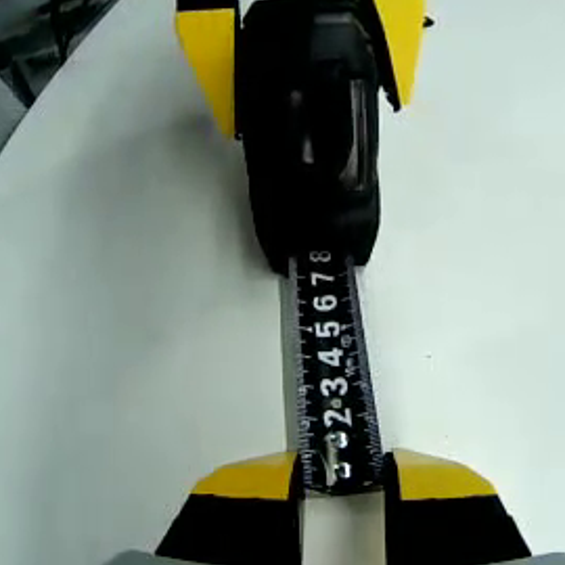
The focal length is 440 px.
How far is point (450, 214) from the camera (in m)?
0.187
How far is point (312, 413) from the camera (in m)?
0.124
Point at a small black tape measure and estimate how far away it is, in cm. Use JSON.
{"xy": [340, 444], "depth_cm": 11.7}
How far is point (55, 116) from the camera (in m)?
0.253
